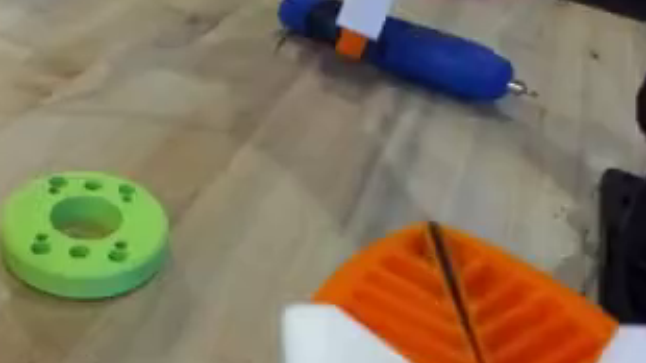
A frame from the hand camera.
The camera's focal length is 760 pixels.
[request] Work out how far the surface at <201, 224> is from the camera's viewpoint. I need it in millimetres.
[reply] 440 millimeters.
[request] How far does the camera sit from the surface at <553, 157>? I need it in millimetres.
[reply] 604 millimeters.
[request] How far does the surface at <88, 282> lie from the point of view of this shot? I need it in millimetres.
[reply] 360 millimeters.
[request] I need the depth offset of the surface at <51, 30> relative to the surface at <296, 165>, please. I need it in millimetres.
[reply] 82 millimeters.
